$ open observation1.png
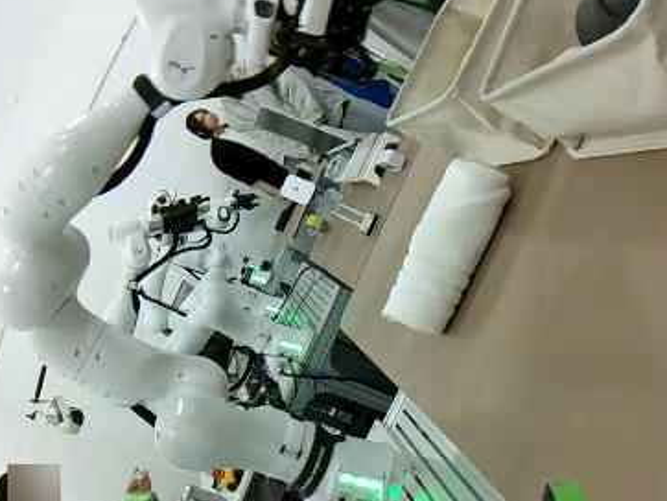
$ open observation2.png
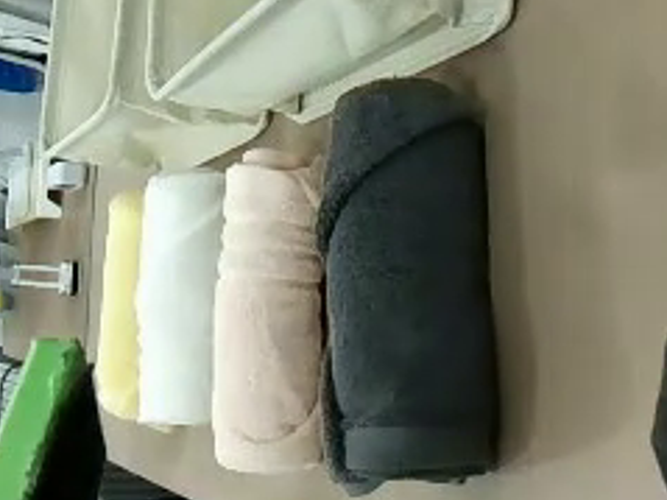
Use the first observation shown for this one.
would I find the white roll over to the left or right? right
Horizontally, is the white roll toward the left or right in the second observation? left
